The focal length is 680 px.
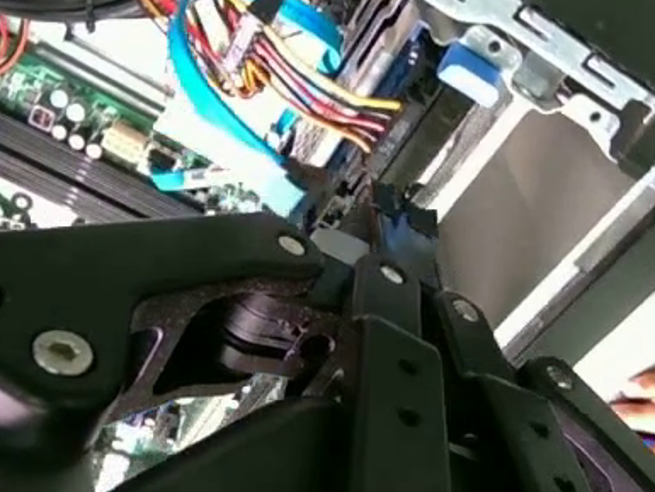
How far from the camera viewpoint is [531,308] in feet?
0.69

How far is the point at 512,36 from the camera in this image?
0.581 ft

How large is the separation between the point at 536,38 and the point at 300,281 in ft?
0.32

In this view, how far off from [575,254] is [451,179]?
1.71 inches

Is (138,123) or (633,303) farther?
(138,123)

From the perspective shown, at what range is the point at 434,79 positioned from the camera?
7.37 inches

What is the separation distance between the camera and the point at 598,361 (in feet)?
1.45

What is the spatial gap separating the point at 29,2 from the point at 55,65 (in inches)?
3.24

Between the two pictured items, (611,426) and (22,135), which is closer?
(611,426)

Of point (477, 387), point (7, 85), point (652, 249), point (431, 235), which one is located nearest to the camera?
point (477, 387)

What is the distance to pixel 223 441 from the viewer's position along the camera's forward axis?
0.08m

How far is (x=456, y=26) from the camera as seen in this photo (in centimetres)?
17.8

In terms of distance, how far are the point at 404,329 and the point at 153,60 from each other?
26.8 cm

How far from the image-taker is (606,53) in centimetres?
16.4

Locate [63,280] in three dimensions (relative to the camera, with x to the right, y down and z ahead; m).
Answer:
(-0.031, 0.004, 0.080)

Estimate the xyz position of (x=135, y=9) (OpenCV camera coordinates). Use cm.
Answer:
(-7.7, -9.5, 27.4)

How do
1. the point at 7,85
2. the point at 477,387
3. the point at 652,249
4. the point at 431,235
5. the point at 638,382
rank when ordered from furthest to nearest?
the point at 638,382 → the point at 7,85 → the point at 652,249 → the point at 431,235 → the point at 477,387

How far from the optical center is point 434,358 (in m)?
0.10

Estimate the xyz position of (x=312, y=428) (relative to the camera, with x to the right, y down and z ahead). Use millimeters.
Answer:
(-2, 23, 84)

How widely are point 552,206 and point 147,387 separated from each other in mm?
201

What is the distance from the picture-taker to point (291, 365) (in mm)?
115

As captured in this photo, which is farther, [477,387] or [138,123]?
[138,123]

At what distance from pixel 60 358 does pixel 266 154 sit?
0.09 meters
